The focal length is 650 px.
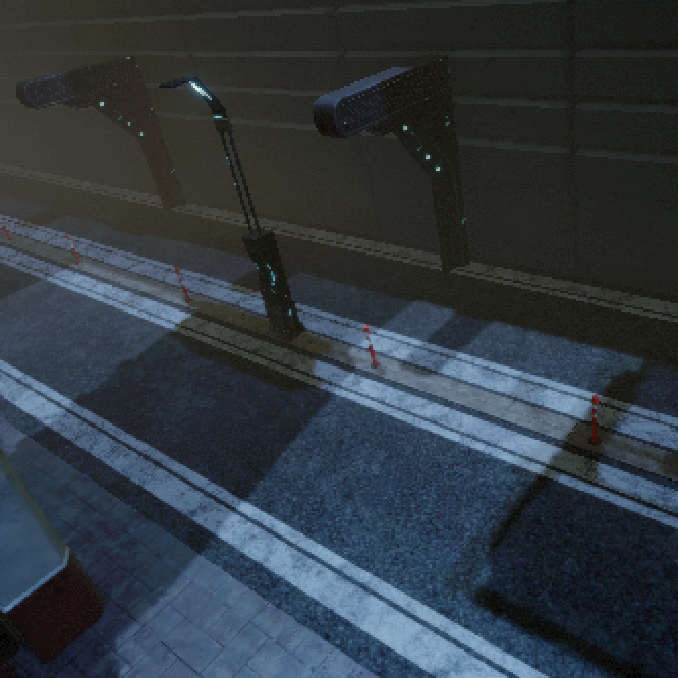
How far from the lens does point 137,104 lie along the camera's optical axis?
72.8 ft

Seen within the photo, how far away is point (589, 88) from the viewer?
11.9m

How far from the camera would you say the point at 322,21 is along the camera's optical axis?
1570 cm

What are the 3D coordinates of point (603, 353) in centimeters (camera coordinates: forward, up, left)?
(1205, -28, -517)

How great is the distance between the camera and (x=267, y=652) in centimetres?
851

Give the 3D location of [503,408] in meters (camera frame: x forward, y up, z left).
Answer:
(11.34, -1.24, -2.99)

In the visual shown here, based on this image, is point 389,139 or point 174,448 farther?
point 389,139

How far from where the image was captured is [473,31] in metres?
13.1

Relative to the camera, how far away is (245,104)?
19266 millimetres

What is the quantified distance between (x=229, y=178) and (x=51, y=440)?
11363mm

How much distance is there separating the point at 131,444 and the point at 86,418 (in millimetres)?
1631

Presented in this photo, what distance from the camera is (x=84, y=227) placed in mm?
24131

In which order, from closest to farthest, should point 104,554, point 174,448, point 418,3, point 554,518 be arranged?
point 554,518, point 104,554, point 174,448, point 418,3

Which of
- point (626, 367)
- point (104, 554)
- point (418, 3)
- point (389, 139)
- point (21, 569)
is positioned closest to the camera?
point (21, 569)

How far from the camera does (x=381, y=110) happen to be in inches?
502

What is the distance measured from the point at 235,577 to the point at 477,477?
3.89 meters

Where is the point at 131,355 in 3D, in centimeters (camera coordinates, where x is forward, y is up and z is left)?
(1581, -39, 462)

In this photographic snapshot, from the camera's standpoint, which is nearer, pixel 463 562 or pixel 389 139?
pixel 463 562

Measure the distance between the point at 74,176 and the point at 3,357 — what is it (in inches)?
608

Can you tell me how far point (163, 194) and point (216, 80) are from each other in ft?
18.0

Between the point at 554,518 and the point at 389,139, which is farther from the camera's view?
the point at 389,139

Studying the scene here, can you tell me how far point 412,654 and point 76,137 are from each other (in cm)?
2579

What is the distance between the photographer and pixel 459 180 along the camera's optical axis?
15009mm
